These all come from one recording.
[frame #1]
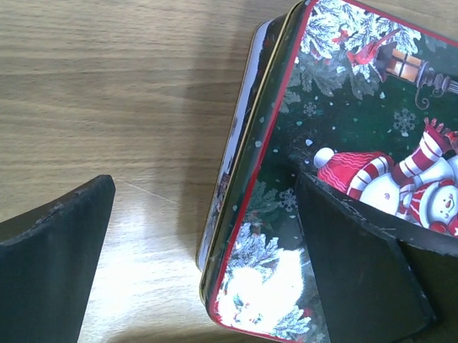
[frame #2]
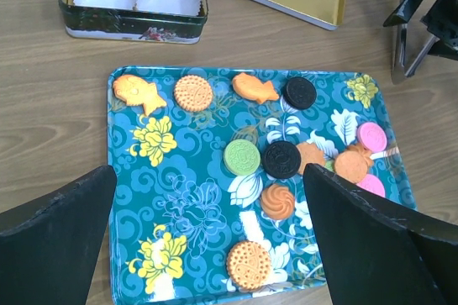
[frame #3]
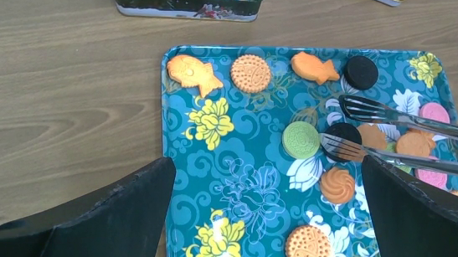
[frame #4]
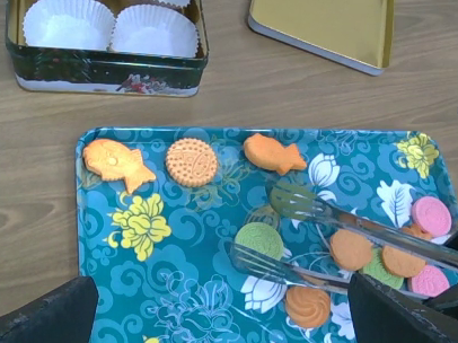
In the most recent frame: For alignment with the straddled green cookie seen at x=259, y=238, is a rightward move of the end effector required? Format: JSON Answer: {"result": true}
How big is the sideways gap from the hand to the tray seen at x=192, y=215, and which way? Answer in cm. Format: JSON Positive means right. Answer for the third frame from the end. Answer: {"right_cm": -1.9}
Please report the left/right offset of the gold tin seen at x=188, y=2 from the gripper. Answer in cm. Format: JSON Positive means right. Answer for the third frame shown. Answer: {"right_cm": -9.0}
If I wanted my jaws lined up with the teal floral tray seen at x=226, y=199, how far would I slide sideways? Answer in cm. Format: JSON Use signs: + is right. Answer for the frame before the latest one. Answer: {"right_cm": -4.4}
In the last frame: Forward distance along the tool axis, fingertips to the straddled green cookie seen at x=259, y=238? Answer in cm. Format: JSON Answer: {"result_cm": 16.3}
